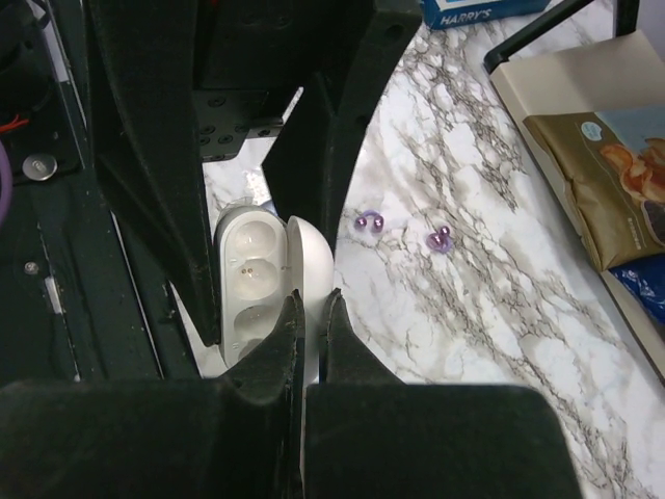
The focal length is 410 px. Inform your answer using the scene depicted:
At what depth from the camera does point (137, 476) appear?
30mm

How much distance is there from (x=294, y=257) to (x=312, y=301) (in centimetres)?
1.7

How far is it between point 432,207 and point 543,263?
14.0cm

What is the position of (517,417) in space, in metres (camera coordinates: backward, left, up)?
(-0.032, -0.014, -0.013)

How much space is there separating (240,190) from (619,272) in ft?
1.326

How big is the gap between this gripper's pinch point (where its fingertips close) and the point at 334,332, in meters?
0.044

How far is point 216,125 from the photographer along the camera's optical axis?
161 millimetres

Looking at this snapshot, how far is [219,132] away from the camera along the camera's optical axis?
0.547 ft

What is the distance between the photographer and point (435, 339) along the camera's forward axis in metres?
0.409

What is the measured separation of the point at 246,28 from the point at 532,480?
130mm

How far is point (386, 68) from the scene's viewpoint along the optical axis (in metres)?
0.137

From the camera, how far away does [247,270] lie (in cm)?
14.5

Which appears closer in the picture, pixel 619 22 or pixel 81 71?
pixel 81 71

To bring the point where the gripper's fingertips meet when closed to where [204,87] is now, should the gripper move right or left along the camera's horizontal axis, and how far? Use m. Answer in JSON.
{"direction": "left", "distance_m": 0.039}

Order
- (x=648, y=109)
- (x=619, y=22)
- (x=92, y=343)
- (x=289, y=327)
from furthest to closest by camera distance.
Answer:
(x=619, y=22) → (x=648, y=109) → (x=92, y=343) → (x=289, y=327)

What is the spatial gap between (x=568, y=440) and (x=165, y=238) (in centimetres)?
42.8

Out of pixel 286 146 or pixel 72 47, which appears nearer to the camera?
pixel 286 146

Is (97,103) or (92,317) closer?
(97,103)

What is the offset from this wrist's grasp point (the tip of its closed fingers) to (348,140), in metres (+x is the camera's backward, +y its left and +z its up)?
(-0.001, -0.011, 0.060)

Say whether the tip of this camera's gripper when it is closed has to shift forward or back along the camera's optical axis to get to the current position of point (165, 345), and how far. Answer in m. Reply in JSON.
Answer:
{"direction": "forward", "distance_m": 0.222}

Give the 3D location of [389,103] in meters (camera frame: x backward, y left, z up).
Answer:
(-0.487, -0.064, 0.177)

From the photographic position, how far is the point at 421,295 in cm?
42.0

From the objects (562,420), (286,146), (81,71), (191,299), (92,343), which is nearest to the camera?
(191,299)

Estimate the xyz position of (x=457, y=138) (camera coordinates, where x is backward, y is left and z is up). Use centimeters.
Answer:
(-48.7, -14.6, 13.5)

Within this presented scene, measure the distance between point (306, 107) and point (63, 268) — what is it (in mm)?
333

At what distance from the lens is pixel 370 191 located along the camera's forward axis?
448 millimetres

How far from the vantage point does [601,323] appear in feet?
1.451
